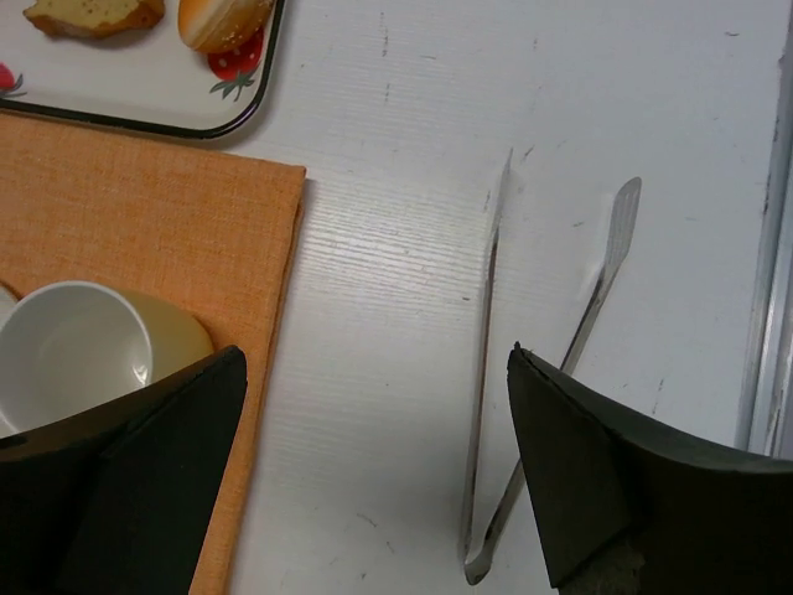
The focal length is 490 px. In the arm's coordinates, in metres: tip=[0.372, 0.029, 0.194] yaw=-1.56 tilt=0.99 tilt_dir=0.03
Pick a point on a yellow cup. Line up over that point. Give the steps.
Yellow cup: at (76, 353)
Going straight down, the gripper lands at: (396, 357)
Error right in the picture ~ -0.169 m
Error up in the picture ~ 0.000 m
Picture right, in the arm's axes = (cos(yaw), sin(yaw)) = (cos(-1.56), sin(-1.56)) = (0.011, -1.000)
Picture up, in the arm's axes = (-sin(yaw), cos(yaw)) = (1.000, 0.011)
Move = error right * picture right + error up * picture up = -0.169 * (0.011, -1.000) + 0.000 * (1.000, 0.011) = (-0.002, 0.169) m
Goal = tip + move = (0.372, 0.029) + (-0.002, 0.169) = (0.370, 0.198) m
Distance to move = sqrt((-0.002)**2 + 0.169**2) = 0.169 m
Lined up before the move (within 0.02 m)? 0.169 >= 0.02, so no
